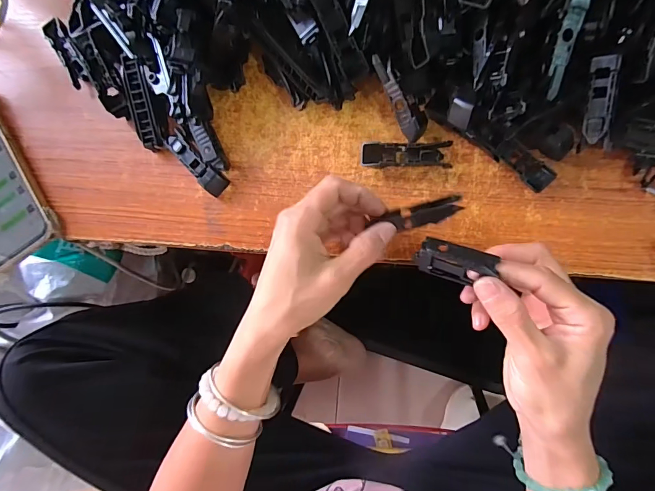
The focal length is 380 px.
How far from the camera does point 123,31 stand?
0.312 meters

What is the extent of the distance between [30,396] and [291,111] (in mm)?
316

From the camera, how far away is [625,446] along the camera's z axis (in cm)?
34.2

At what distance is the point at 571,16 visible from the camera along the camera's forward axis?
230mm

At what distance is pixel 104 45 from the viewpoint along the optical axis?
1.069ft

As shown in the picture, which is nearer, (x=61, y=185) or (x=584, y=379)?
(x=584, y=379)

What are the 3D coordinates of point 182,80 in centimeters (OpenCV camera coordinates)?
(-11.0, -12.6, 29.6)

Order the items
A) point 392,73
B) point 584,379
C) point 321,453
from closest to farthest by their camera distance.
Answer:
1. point 584,379
2. point 392,73
3. point 321,453

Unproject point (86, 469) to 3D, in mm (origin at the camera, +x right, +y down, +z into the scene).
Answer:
(-206, 192, 334)

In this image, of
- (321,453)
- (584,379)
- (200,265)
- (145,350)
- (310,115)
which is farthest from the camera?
(200,265)

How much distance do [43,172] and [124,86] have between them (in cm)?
12.2

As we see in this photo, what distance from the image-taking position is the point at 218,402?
265mm

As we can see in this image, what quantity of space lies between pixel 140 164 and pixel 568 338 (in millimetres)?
354

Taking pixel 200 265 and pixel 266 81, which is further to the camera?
pixel 200 265

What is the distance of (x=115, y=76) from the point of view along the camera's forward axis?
1.075ft

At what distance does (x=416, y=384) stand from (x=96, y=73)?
2.661 feet

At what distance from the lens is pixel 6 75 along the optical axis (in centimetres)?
38.0

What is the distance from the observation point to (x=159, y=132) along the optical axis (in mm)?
329

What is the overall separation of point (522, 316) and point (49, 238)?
15.22 inches

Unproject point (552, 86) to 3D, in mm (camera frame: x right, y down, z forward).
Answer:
(146, -103, 243)

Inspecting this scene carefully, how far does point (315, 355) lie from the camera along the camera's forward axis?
0.497 meters

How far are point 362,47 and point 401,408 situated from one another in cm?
81.1

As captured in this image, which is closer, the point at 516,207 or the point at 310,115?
the point at 516,207
